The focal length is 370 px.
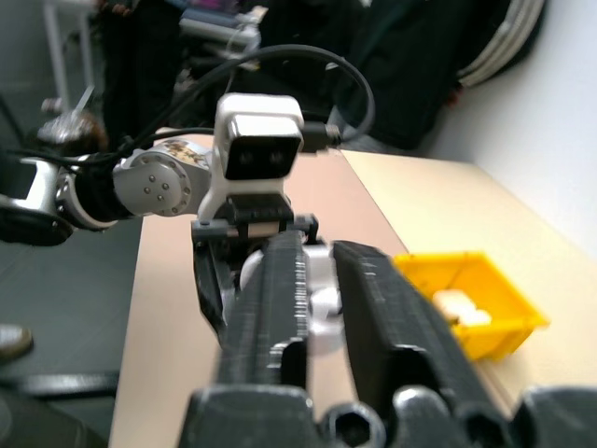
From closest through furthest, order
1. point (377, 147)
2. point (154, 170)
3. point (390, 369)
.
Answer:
point (390, 369)
point (154, 170)
point (377, 147)

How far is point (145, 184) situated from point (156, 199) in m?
0.01

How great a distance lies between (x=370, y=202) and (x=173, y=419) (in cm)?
49.2

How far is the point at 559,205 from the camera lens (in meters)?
0.77

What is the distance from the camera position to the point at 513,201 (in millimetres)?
834

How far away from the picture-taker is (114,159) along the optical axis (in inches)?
11.46

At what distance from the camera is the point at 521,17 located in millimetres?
801

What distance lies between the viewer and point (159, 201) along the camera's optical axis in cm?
29.4

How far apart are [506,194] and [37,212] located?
35.64 inches

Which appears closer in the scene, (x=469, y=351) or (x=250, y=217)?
(x=250, y=217)

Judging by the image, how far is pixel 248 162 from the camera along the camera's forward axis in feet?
0.68

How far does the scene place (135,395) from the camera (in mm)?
318

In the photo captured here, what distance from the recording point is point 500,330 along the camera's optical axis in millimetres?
372

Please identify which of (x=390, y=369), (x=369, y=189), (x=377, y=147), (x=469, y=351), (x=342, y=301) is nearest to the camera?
(x=390, y=369)

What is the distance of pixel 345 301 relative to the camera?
0.08 m

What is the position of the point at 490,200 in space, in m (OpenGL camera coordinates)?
(0.438, 0.049, -0.811)

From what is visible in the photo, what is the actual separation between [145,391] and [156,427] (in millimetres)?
33

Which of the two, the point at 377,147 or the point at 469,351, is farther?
the point at 377,147

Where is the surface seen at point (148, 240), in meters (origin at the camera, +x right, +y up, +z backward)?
(-0.185, -0.023, -0.470)

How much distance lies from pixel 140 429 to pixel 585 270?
75.2 centimetres

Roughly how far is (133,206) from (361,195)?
47.2 cm

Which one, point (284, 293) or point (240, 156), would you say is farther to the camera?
point (240, 156)

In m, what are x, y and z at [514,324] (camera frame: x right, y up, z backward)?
(0.231, -0.106, -0.379)
